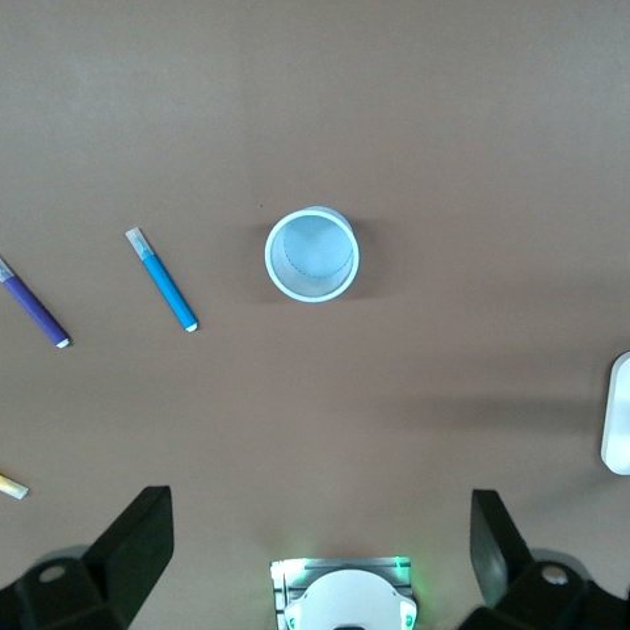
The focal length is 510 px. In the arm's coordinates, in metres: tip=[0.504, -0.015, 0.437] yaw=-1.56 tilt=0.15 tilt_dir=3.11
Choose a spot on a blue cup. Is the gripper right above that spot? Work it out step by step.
Blue cup: at (314, 253)
Where the gripper would land: (348, 285)
Gap right in the picture ≈ -0.040 m
Gap up in the picture ≈ 0.019 m
Picture right, in the arm's axes = (cos(yaw), sin(yaw)) = (cos(-1.56), sin(-1.56)) = (0.011, -1.000)
Picture up, in the arm's axes = (-sin(yaw), cos(yaw)) = (1.000, 0.011)
Move = gap right × picture right + gap up × picture up = -0.040 × (0.011, -1.000) + 0.019 × (1.000, 0.011) = (0.019, 0.040) m
Goal = tip + move = (0.504, -0.015) + (0.019, 0.040) = (0.523, 0.025) m
Length of the move = √(0.019² + 0.040²) = 0.044 m
Lined up (within 0.02 m)? 0.044 ≥ 0.02, so no
